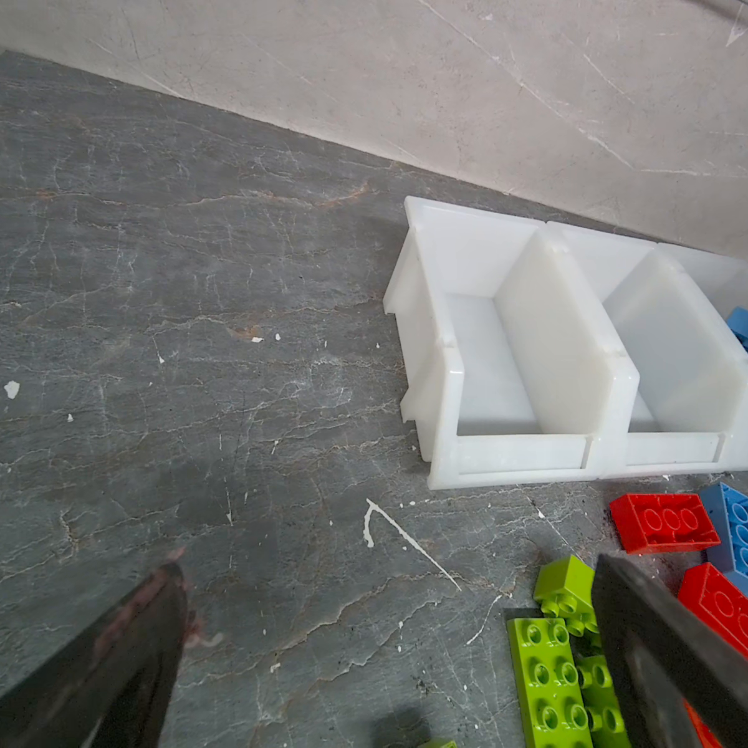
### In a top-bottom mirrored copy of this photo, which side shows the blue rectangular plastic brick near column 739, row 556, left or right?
Right

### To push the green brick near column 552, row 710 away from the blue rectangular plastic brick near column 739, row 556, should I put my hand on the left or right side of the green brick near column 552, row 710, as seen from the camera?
Right

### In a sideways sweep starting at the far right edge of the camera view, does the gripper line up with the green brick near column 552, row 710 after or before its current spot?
Before

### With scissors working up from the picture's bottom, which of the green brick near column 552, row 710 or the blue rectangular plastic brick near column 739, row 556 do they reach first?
The green brick

